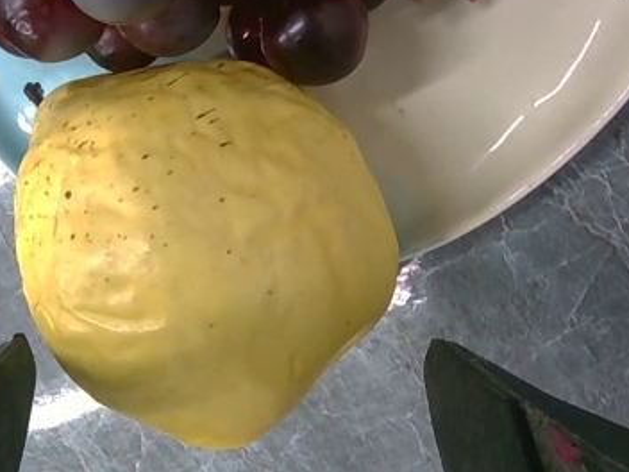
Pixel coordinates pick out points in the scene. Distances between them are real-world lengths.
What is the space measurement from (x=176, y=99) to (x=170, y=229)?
0.082ft

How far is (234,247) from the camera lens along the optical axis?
110 mm

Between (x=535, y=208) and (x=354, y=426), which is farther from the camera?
(x=354, y=426)

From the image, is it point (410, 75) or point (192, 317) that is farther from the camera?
point (410, 75)

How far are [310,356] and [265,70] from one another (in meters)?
0.053

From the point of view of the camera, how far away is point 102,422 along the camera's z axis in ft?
0.759

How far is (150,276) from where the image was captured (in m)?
0.109

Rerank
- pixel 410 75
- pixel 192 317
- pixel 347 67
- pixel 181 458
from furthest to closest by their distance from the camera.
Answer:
pixel 181 458, pixel 410 75, pixel 347 67, pixel 192 317

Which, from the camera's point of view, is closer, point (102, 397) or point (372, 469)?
point (102, 397)

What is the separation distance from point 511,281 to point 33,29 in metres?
0.120

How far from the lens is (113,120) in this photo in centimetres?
11.7

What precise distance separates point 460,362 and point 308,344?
33mm

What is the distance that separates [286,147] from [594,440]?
0.208 feet

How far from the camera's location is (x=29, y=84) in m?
0.195

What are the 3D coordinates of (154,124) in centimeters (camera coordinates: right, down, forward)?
(-2.7, -1.9, 11.6)

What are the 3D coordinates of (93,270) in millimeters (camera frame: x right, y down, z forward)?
(-36, 6, 112)

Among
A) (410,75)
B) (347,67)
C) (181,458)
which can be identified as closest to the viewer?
(347,67)

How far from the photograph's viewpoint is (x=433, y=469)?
19.3cm

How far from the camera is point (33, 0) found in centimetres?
11.2

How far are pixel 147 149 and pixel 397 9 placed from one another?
73mm

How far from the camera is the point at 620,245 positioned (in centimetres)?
16.3

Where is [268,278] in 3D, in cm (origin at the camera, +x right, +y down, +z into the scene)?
(-0.7, 0.7, 11.1)

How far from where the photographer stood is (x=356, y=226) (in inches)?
4.74
